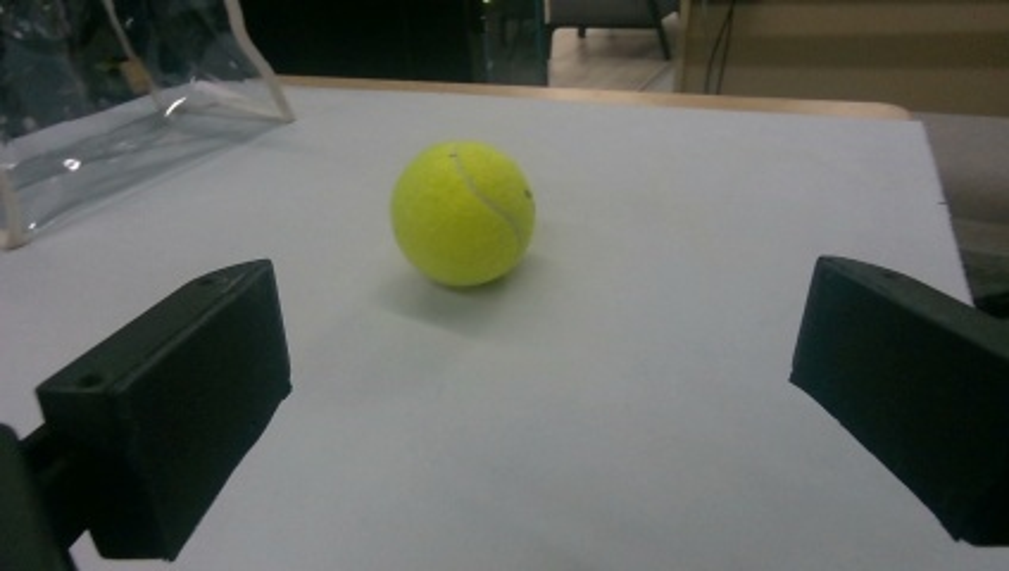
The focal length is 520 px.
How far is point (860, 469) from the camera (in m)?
0.152
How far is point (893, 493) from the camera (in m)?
0.145
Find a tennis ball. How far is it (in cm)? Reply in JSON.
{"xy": [465, 208], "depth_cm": 20.7}
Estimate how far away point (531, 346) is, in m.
0.210
